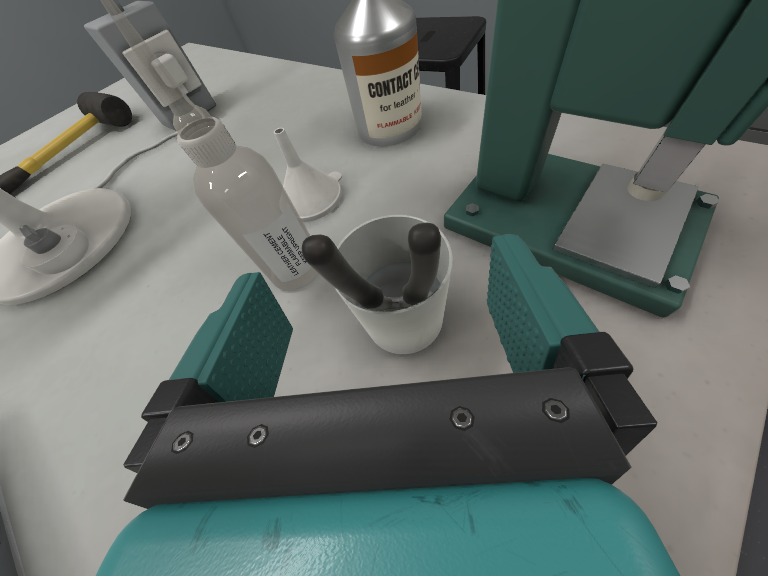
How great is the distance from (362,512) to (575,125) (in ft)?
1.62

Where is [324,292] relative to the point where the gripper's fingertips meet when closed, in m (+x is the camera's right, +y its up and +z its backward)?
(-0.061, -0.005, -0.182)

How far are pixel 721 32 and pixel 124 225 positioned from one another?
613mm

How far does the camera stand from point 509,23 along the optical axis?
19.7 cm

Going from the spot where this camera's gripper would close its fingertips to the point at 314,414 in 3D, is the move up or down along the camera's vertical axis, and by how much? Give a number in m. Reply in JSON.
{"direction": "down", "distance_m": 0.028}

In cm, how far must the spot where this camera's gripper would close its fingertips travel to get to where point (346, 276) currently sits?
2.2

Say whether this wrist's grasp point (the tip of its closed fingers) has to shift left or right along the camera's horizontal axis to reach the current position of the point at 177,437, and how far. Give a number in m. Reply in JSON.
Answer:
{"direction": "left", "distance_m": 0.044}

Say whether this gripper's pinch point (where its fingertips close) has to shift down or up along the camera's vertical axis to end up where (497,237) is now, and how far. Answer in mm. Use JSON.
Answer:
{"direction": "up", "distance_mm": 19}

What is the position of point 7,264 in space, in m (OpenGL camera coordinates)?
(-0.493, 0.031, -0.386)

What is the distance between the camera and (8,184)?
53.1 centimetres

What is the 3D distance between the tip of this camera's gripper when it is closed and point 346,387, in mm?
155

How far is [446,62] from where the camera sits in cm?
76.1

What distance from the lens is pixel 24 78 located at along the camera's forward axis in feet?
5.24

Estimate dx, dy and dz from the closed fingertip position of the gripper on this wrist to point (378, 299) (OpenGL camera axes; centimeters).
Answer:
(-0.2, -0.8, -6.6)

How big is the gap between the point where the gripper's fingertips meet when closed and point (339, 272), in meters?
0.02

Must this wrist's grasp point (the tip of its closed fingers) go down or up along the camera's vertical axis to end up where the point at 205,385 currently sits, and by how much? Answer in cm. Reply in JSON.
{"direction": "down", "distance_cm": 2.8}

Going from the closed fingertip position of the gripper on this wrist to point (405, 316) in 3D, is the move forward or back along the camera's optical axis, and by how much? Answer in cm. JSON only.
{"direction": "forward", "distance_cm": 5.4}

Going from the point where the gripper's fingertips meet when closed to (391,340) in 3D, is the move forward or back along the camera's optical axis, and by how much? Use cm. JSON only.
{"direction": "forward", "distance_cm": 9.5}

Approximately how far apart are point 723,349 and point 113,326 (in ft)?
1.90

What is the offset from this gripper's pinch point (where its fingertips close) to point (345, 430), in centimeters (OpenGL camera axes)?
(-0.6, -2.9, 7.1)
